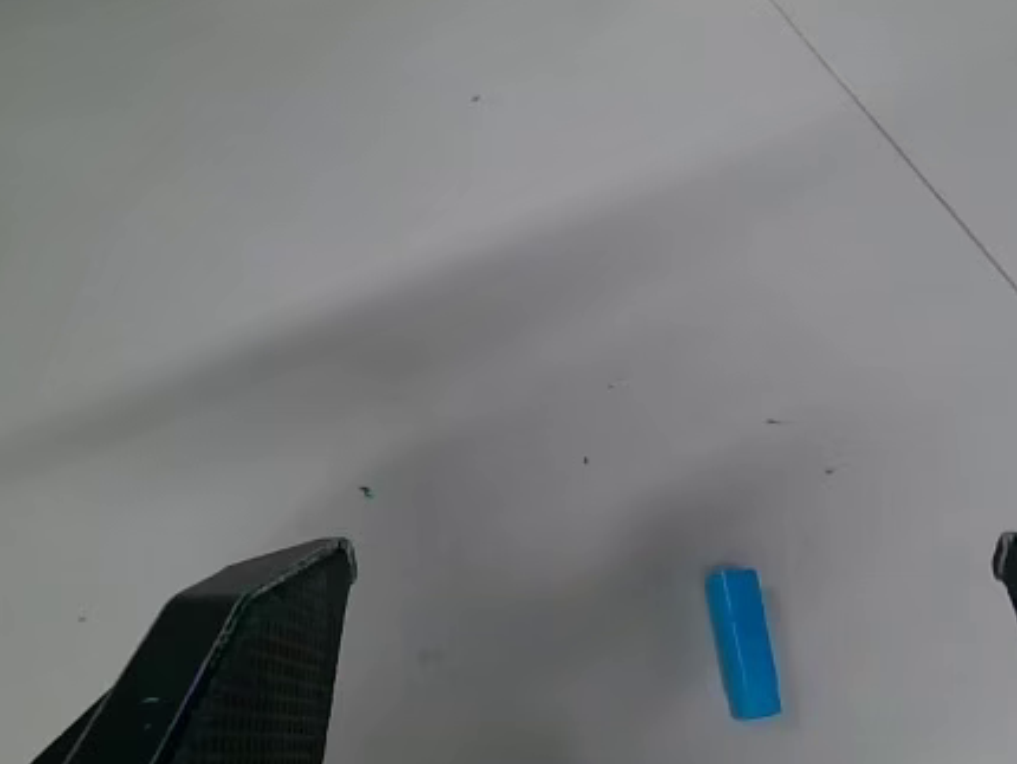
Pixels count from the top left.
Input: What is the true length of the cap, not its size in pixels (m)?
Output: about 0.032m
Input: What's the cap's width (m)?
Output: about 0.012m
Input: How far is the cap from me, looking through this camera (m)?
Output: about 0.189m
